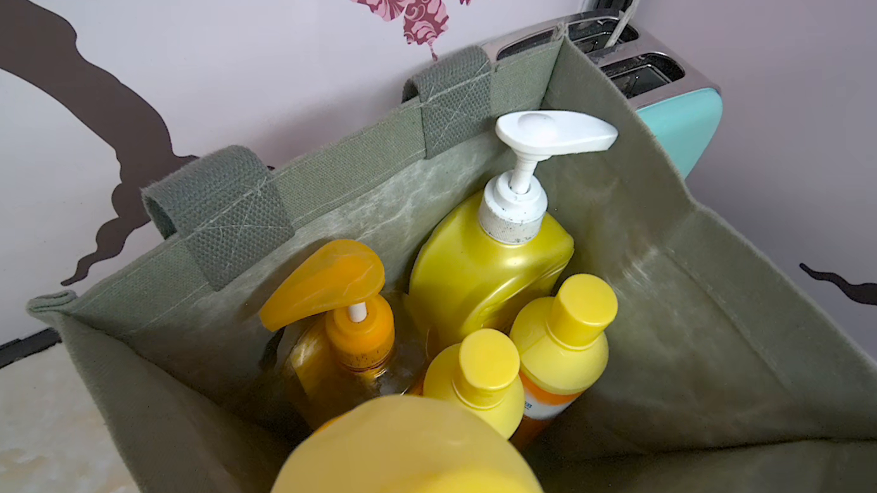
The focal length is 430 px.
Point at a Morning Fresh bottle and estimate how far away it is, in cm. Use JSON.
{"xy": [495, 255], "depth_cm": 24.8}
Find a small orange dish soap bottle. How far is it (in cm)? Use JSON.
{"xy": [356, 358], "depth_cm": 21.9}
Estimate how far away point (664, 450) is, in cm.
24.6
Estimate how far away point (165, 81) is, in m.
0.38
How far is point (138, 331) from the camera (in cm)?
16.4
